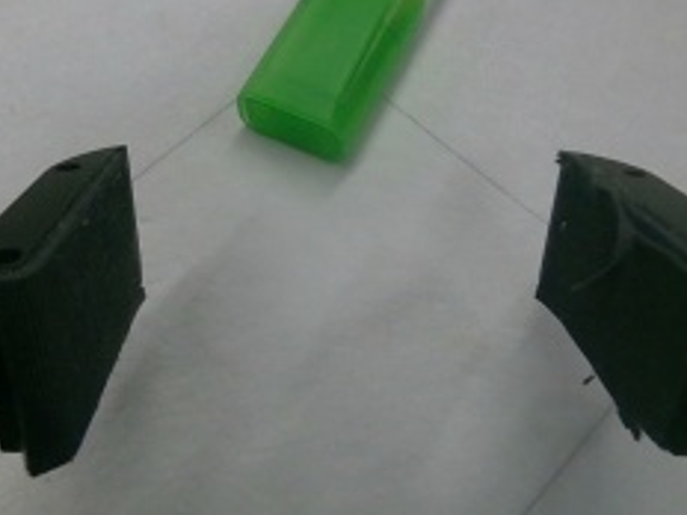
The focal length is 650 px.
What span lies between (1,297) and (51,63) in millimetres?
89

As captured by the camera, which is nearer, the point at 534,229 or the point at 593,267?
the point at 593,267

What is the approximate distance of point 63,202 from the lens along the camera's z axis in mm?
84

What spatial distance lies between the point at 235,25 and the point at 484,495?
0.110 m

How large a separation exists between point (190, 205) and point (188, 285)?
17 mm

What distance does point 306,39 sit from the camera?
12.7 cm

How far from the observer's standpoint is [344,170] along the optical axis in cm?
13.0

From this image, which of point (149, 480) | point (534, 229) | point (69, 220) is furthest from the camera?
point (534, 229)

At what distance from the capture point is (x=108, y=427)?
0.108 metres

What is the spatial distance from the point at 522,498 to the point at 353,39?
0.292 ft

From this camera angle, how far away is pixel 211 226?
0.124 meters

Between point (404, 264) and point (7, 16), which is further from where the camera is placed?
point (7, 16)

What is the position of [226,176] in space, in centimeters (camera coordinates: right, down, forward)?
(-2.4, -1.6, 12.9)

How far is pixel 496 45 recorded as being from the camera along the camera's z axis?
5.65 inches

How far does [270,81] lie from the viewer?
12.4 centimetres

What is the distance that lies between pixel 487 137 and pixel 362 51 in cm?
3.1

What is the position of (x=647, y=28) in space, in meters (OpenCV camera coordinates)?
(0.067, -0.051, 0.146)

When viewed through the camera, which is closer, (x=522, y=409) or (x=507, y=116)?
(x=522, y=409)

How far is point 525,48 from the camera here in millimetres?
143

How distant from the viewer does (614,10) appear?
0.485 ft

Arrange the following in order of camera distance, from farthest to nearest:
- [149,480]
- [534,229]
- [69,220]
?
[534,229], [149,480], [69,220]

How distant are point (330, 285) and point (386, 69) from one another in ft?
0.152

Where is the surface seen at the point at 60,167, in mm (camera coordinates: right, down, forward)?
(-43, -14, 94)
